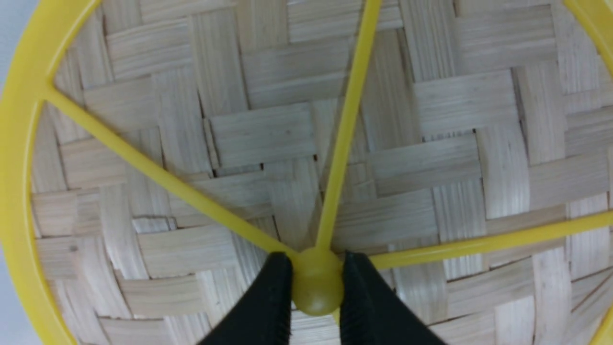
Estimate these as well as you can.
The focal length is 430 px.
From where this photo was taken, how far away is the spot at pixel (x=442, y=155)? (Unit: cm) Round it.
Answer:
The camera is 13cm from the spot at pixel (x=442, y=155).
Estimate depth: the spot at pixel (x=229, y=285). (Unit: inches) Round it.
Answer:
Its depth is about 5in.
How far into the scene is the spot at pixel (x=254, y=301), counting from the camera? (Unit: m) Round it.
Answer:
Somewhere near 0.09m.
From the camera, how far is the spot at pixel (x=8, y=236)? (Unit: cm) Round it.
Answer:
14cm, roughly.
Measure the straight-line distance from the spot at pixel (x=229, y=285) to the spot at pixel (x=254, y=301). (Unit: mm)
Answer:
Looks like 51mm.
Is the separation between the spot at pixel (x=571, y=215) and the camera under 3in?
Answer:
No
